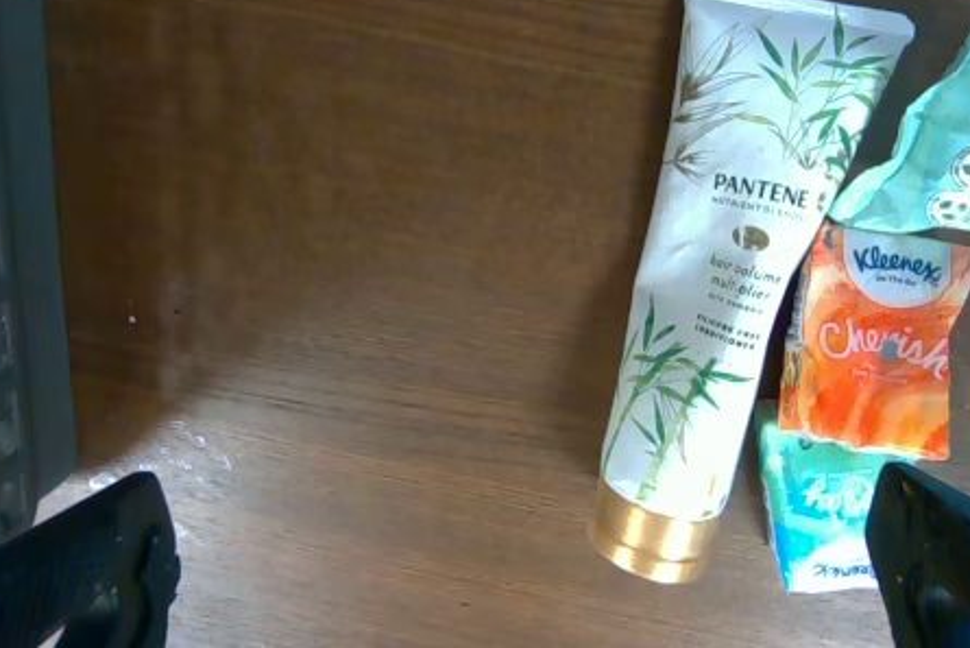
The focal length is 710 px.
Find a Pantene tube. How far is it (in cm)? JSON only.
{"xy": [787, 60], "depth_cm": 23.4}
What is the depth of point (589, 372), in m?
0.293
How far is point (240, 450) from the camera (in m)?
0.325
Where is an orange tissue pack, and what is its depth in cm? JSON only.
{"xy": [883, 280], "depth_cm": 23.9}
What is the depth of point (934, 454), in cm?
22.8
